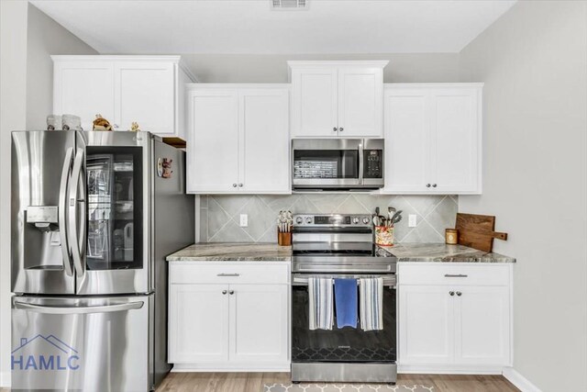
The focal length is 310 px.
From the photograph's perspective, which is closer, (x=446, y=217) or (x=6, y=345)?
(x=6, y=345)

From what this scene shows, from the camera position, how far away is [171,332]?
7.80ft

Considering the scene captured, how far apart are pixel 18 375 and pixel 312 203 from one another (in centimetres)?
249

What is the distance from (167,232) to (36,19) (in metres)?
1.87

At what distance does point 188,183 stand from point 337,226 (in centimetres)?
141

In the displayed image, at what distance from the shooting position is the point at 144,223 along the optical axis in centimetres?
212

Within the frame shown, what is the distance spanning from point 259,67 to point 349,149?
4.21ft

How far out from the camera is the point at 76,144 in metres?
2.04

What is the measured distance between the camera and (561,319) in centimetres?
192

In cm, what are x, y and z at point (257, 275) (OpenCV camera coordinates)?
(-28, 61, 239)

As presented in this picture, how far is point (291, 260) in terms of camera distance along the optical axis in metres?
2.39

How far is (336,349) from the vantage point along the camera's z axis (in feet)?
7.64

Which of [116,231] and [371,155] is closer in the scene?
[116,231]

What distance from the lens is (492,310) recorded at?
2371 millimetres

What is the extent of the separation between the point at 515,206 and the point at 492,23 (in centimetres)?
151

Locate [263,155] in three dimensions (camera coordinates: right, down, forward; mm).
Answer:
(-261, -354, 2758)

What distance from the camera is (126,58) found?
8.35 ft

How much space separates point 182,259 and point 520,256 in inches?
98.1

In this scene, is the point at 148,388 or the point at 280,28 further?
the point at 280,28

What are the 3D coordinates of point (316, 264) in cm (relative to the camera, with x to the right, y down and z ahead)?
(17, 51, 235)

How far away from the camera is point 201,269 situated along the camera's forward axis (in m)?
2.39
